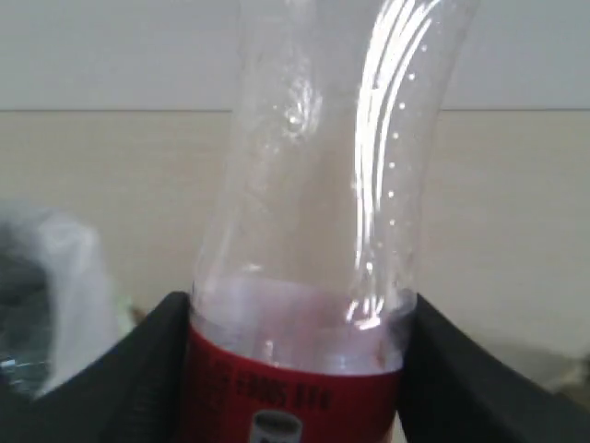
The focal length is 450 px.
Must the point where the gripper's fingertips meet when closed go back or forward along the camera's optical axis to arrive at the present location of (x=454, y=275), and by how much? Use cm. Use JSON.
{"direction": "forward", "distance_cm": 30.5}

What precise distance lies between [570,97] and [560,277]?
0.571 feet

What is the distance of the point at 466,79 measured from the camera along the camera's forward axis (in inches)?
17.55

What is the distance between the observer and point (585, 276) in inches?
15.46

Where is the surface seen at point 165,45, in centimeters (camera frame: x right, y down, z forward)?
(-14.2, -17.3, 50.5)

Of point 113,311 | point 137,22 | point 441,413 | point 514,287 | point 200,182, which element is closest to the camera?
point 441,413

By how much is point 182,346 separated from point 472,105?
451 millimetres

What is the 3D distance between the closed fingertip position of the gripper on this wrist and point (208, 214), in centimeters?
43.1

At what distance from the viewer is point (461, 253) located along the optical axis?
431mm

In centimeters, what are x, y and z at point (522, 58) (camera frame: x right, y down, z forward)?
(20.1, -12.7, 40.4)

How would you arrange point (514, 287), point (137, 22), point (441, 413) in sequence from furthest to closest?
point (137, 22) → point (514, 287) → point (441, 413)

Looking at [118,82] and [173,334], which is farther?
[118,82]

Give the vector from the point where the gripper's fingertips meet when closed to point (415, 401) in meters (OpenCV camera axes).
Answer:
(0.028, 0.013, -0.018)

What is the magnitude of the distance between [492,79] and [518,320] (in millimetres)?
223

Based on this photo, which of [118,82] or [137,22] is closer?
[137,22]

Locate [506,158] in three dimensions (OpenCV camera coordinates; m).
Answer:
(0.212, -0.044, 0.456)

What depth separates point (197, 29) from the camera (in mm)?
468

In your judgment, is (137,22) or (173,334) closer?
(173,334)

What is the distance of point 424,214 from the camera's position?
457 mm

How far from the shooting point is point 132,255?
1.791ft

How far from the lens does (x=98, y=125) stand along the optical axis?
673 millimetres

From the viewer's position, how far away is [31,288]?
341 mm

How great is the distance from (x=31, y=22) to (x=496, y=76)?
20.00 inches

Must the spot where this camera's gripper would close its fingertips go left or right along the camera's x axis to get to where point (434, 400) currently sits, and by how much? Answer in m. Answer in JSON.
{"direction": "right", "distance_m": 0.029}

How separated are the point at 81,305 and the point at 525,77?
412mm

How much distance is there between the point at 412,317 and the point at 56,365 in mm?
181

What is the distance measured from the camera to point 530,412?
6.6 cm
